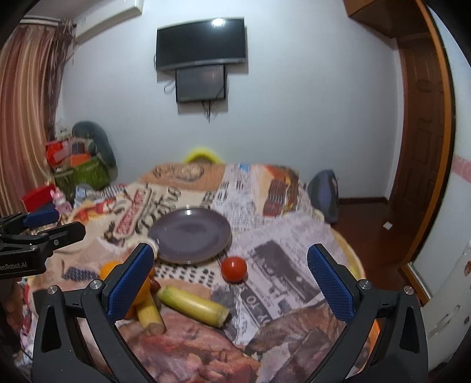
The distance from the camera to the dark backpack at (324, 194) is 134.0 centimetres.
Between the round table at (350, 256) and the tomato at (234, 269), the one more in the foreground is the tomato.
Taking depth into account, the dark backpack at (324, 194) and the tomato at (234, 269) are 129.1 centimetres apart.
